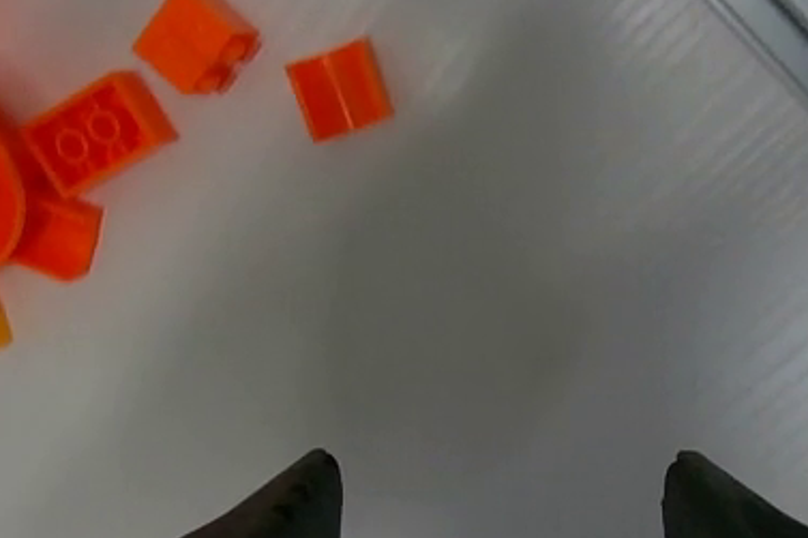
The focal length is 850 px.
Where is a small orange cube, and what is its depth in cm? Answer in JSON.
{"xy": [198, 43], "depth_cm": 15.5}
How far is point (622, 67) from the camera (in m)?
0.166
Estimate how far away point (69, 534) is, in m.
0.205
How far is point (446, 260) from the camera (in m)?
0.180
